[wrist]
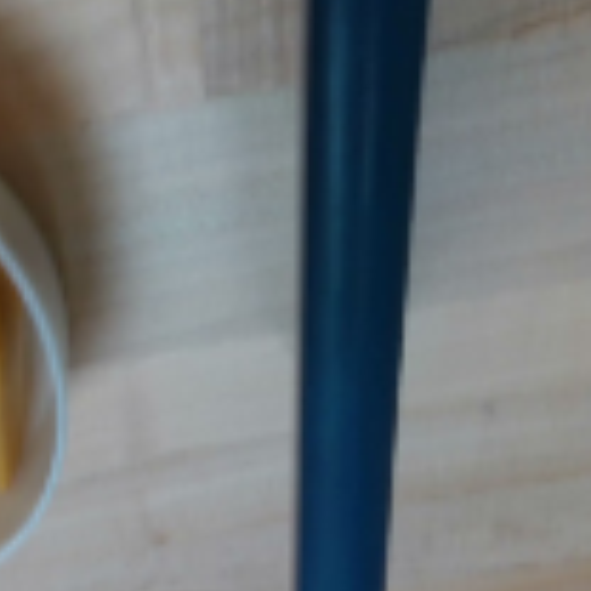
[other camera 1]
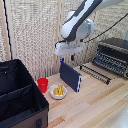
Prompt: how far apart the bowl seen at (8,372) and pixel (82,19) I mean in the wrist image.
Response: Best guess: 0.094 meters.

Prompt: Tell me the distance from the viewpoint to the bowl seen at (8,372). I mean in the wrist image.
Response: 0.245 meters from the camera.

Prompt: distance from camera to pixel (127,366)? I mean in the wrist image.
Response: I'd estimate 0.271 meters.

